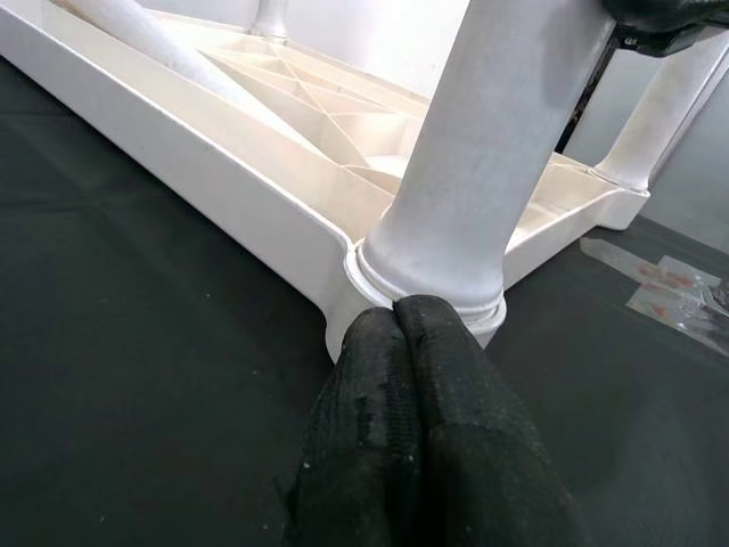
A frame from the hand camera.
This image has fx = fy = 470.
Query: How far from the camera would you say the spot at pixel (120,266) is?
A) 120 millimetres
B) 177 millimetres
Result: B) 177 millimetres
Query: Compute the depth of the spot at pixel (684,82) in camera coordinates.
A) 623 millimetres
B) 364 millimetres
Result: B) 364 millimetres
Query: Which is closer to where the photo was taken from, the spot at pixel (190,323) or the spot at pixel (38,400)?
A) the spot at pixel (190,323)
B) the spot at pixel (38,400)
Result: B) the spot at pixel (38,400)
Query: Measure the straight-line distance from the spot at pixel (38,400) to the spot at pixel (120,266).
A) 46 millimetres
B) 65 millimetres
Result: B) 65 millimetres
